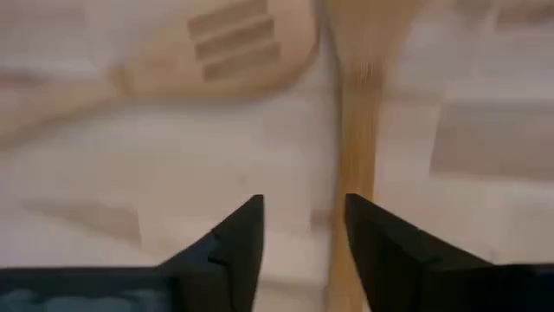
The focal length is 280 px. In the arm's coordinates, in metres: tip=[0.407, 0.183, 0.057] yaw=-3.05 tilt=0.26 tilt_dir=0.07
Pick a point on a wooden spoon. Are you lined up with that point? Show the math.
Wooden spoon: at (358, 130)
Spot straight below the gripper: (327, 152)
Error right in the image ≈ 0.016 m
Error up in the image ≈ 0.015 m
Image right, in the arm's axes = (cos(yaw), sin(yaw)) = (cos(-3.05), sin(-3.05)) = (-0.996, -0.091)
Image up, in the arm's axes = (-sin(yaw), cos(yaw)) = (0.091, -0.996)
Move = error right · image right + error up · image up = 0.016 · (-0.996, -0.091) + 0.015 · (0.091, -0.996) = (-0.015, -0.016) m
Goal = tip + move = (0.407, 0.183) + (-0.015, -0.016) = (0.392, 0.167) m
Distance to move = √((-0.015)² + (-0.016)²) = 0.022 m
Lined up (within 0.02 m)? 0.022 ≥ 0.02, so no
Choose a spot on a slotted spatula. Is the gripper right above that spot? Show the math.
Slotted spatula: at (229, 43)
Spot straight below the gripper: (327, 152)
Error right in the image ≈ -0.056 m
Error up in the image ≈ 0.059 m
Image right, in the arm's axes = (cos(yaw), sin(yaw)) = (cos(-3.05), sin(-3.05)) = (-0.996, -0.091)
Image up, in the arm's axes = (-sin(yaw), cos(yaw)) = (0.091, -0.996)
Move = error right · image right + error up · image up = -0.056 · (-0.996, -0.091) + 0.059 · (0.091, -0.996) = (0.061, -0.054) m
Goal = tip + move = (0.407, 0.183) + (0.061, -0.054) = (0.468, 0.129) m
Distance to move = √(0.061² + (-0.054)²) = 0.081 m
Lined up (within 0.02 m)? 0.081 ≥ 0.02, so no
